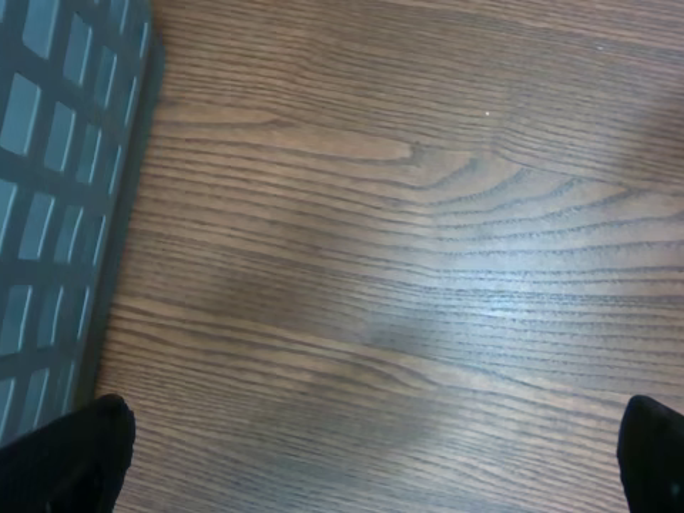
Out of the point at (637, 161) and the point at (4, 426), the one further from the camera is the point at (637, 161).
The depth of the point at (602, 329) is 26.0 cm.
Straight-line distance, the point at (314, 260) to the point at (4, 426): 16.0 cm.
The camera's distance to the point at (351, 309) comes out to 27.3 cm.
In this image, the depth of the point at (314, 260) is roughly 27.8 cm.
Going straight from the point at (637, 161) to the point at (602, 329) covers 10.4 cm.
